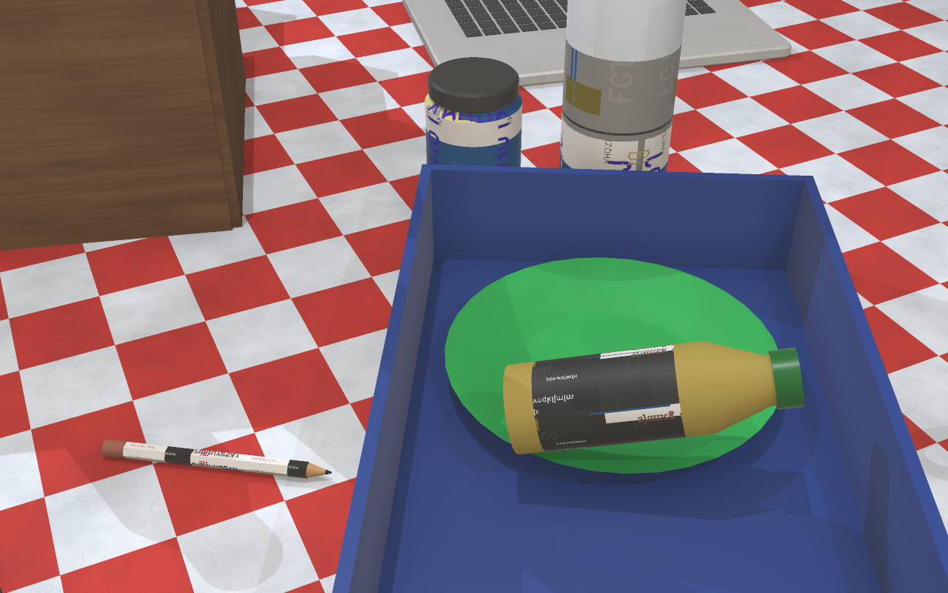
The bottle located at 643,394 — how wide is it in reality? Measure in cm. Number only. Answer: 4.7
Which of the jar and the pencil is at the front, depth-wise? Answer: pencil
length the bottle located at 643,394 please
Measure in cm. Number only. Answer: 14.8
